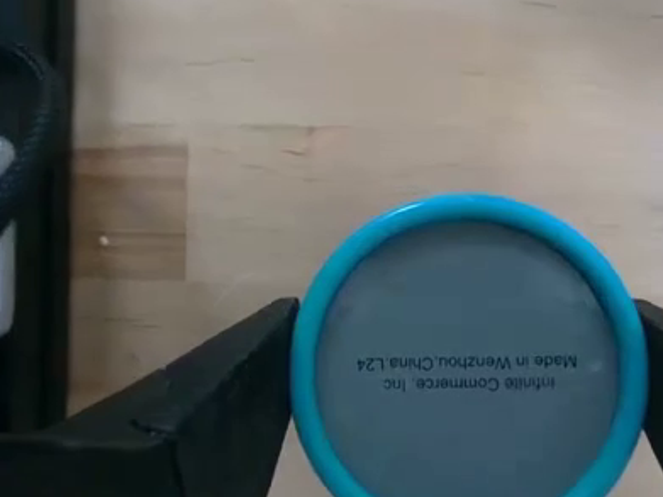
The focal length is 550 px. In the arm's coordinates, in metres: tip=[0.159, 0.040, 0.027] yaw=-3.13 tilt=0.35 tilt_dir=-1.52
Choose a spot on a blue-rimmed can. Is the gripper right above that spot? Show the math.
Blue-rimmed can: pixel (462, 362)
Spot straight below the gripper: (462, 323)
Offset right in the image ~ -0.001 m
Offset up in the image ~ -0.004 m
Image right, in the arm's axes = (cos(yaw), sin(yaw)) = (cos(-3.13), sin(-3.13)) = (-1.000, -0.012)
Image up, in the arm's axes = (-sin(yaw), cos(yaw)) = (0.012, -1.000)
Move = offset right * image right + offset up * image up = -0.001 * (-1.000, -0.012) + (-0.004) * (0.012, -1.000) = (0.001, 0.004) m
Goal = tip + move = (0.159, 0.040) + (0.001, 0.004) = (0.160, 0.044) m
Distance to move = sqrt(0.001**2 + 0.004**2) = 0.004 m
Lined up (within 0.02 m)? 0.004 < 0.02, so yes
